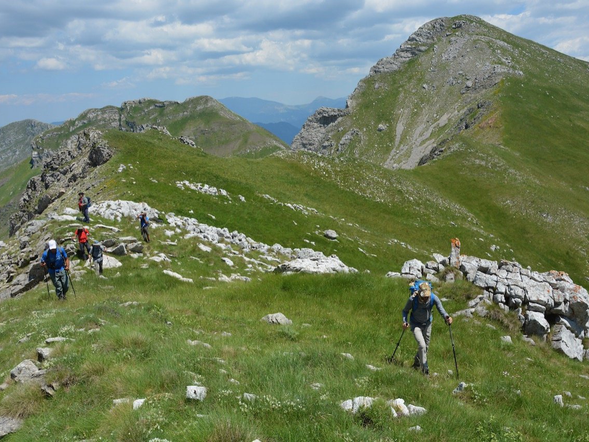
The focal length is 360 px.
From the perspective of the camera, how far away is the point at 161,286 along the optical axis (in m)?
18.8

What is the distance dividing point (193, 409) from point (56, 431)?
268 centimetres

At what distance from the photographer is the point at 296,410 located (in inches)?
245

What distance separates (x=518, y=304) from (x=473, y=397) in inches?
398

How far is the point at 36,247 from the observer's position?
22422 mm

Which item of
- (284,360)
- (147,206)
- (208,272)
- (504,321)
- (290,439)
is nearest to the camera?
(290,439)

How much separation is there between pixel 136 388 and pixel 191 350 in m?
1.74

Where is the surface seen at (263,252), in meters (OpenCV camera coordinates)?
(-2.49, 2.56, 29.19)

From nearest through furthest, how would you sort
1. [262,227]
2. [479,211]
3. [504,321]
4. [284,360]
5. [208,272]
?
[284,360], [504,321], [208,272], [262,227], [479,211]

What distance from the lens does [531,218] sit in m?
64.2

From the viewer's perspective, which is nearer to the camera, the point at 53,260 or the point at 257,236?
the point at 53,260

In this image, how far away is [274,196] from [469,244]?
28.0 metres

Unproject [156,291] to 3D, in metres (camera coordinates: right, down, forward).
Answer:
(-6.87, 3.51, 18.15)

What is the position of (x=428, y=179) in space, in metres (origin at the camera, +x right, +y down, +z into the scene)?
(27.25, -8.40, 72.01)

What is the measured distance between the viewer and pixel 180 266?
2204cm

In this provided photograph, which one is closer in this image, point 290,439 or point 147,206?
point 290,439

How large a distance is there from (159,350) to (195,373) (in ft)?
6.01

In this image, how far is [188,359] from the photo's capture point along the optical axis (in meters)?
8.43

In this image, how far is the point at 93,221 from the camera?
24896mm

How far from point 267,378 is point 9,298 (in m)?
18.4

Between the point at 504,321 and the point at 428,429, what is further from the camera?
the point at 504,321

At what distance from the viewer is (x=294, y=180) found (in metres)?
52.6

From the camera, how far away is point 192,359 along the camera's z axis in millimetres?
8418
